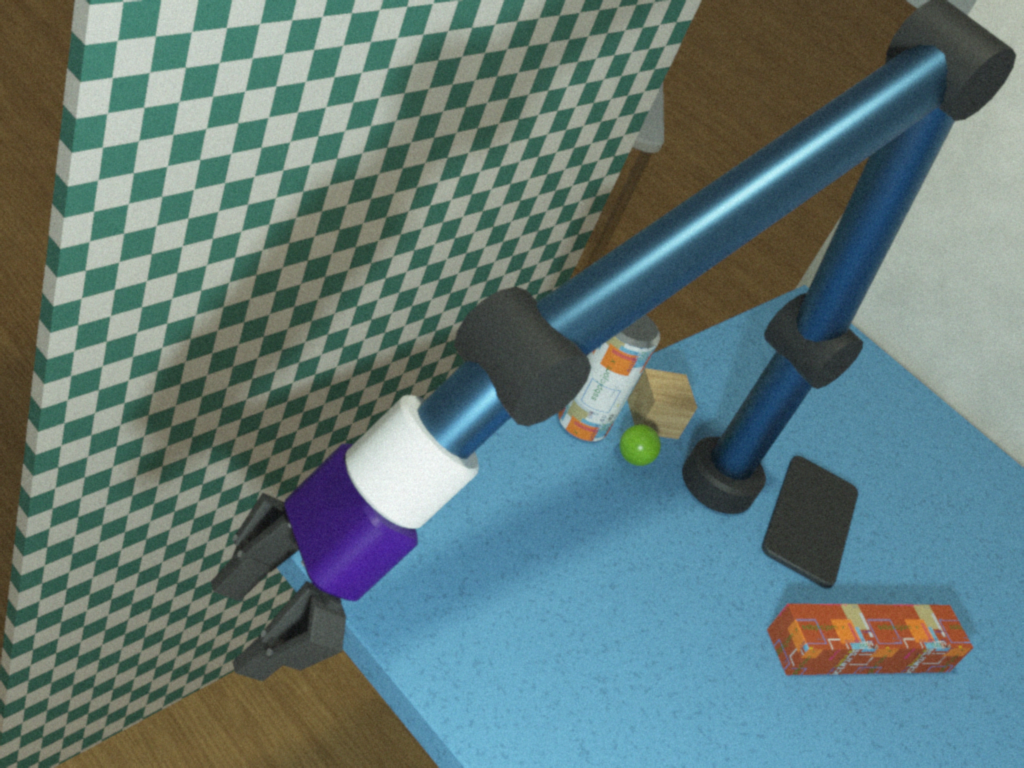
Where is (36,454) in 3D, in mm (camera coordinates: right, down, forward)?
(-482, 71, 1254)

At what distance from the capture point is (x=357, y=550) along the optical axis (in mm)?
752

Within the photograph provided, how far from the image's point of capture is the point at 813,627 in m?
1.06

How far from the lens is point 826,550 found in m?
1.19

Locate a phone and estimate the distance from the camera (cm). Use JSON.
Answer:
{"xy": [811, 521], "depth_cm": 121.0}

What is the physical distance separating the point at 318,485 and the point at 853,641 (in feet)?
1.72

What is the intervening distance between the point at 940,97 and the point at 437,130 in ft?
2.09

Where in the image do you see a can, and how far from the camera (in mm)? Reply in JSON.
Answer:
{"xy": [610, 381], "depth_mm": 1139}

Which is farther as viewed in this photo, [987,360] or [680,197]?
[680,197]

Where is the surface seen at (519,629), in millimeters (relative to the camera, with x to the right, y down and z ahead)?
(6, 199, 1005)

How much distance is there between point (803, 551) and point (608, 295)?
1.715ft

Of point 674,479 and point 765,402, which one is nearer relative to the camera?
point 765,402

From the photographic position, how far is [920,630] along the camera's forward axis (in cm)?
110.1

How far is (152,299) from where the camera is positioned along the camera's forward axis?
1.21 metres

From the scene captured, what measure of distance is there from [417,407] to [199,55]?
1.460 feet

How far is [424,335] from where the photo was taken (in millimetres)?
1645

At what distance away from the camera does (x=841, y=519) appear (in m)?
1.23

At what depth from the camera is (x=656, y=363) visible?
132.3 centimetres

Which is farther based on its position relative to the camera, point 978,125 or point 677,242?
point 978,125
